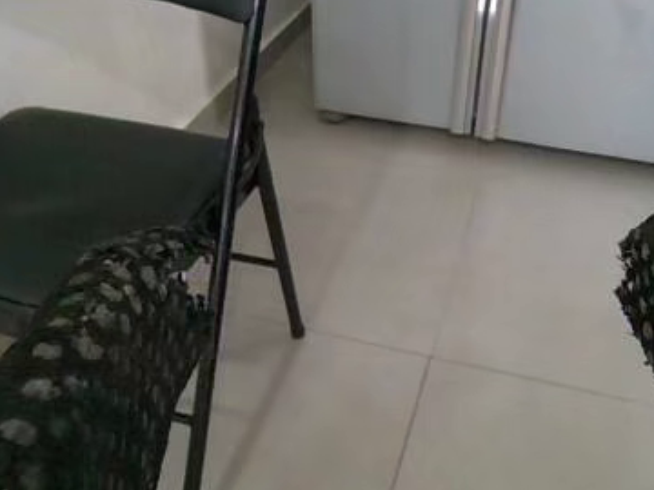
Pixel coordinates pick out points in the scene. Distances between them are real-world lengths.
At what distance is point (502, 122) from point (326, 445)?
2.408 feet

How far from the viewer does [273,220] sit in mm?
920

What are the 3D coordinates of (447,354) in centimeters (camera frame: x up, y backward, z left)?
(-15.3, -102.9, -17.0)

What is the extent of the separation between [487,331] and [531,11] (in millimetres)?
564

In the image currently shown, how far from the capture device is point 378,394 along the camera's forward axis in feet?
3.21

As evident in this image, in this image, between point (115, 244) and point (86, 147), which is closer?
point (115, 244)

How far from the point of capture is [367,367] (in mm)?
1017

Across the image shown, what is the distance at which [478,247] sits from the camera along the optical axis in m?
1.20

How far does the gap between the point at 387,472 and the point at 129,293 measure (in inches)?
33.80

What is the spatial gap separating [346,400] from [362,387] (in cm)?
3.0

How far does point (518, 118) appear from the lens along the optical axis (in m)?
1.35

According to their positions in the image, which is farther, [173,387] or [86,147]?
[86,147]

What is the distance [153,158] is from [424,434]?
47.4cm

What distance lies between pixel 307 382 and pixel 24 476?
3.116 ft

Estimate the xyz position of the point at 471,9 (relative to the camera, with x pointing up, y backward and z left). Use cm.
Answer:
(41.1, -124.8, -25.2)

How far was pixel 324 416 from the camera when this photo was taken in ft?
3.14

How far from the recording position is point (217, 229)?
2.475 ft

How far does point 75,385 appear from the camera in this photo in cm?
6.9

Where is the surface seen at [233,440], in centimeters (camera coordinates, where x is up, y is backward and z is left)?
(-24.4, -93.7, 11.6)

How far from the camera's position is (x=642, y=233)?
0.09 m
